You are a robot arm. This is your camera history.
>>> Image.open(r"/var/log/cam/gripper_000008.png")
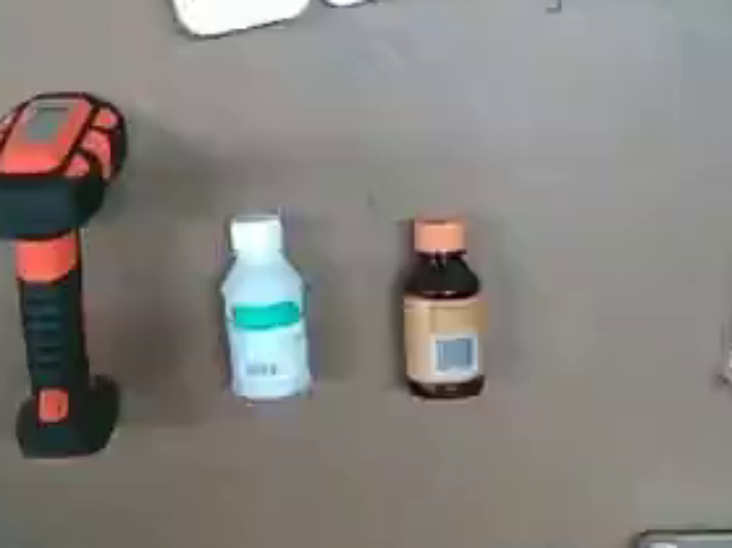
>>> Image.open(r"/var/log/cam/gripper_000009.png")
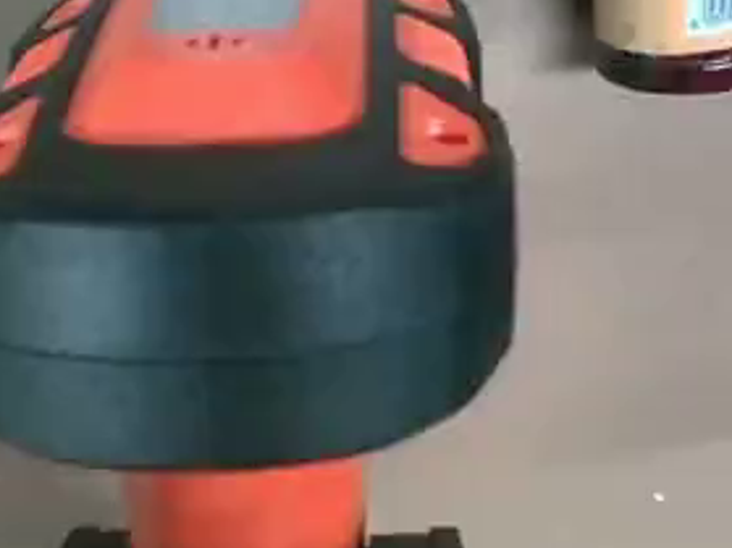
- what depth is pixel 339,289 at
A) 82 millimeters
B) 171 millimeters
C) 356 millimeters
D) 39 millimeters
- A)
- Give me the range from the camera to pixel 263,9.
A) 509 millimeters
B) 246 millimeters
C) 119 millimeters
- C)
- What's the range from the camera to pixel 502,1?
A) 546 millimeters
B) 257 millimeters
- B)
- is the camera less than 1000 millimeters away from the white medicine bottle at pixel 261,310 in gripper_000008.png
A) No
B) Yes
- B)
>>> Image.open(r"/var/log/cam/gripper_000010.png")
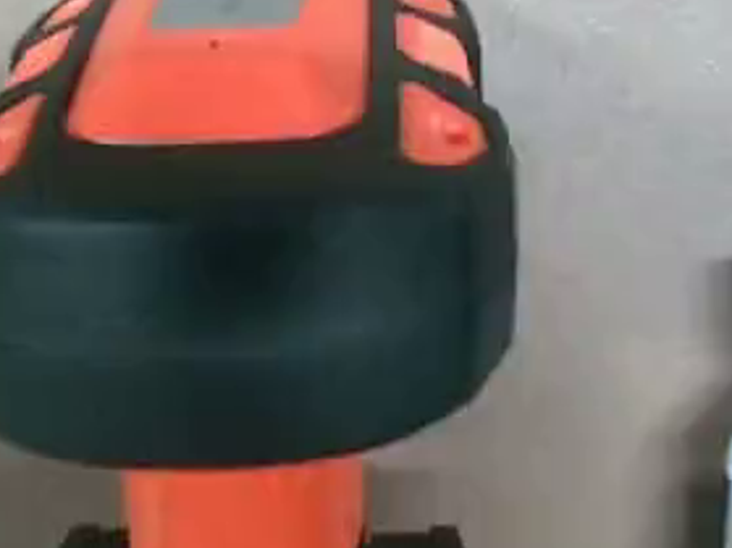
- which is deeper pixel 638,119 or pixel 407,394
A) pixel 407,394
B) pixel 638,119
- B)
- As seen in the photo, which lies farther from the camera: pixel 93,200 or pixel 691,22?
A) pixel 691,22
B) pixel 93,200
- A)
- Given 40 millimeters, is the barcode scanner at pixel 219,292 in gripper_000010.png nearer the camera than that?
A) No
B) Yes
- A)
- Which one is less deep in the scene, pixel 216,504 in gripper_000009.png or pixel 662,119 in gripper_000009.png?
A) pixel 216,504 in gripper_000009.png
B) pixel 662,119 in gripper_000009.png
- A)
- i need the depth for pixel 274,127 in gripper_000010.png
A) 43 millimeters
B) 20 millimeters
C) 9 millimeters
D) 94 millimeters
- D)
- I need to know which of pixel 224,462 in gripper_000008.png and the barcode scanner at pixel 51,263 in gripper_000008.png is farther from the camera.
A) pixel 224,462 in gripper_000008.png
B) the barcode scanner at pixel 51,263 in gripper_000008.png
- A)
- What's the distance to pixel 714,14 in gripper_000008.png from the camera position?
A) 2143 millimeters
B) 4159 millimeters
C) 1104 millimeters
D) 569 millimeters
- D)
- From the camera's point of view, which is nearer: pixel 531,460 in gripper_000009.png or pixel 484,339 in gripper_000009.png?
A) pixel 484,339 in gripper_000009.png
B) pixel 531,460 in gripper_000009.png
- A)
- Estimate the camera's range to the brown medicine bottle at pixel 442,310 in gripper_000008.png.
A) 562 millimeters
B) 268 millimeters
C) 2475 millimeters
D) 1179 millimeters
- A)
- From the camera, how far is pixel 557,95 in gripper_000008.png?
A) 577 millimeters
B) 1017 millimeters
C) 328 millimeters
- A)
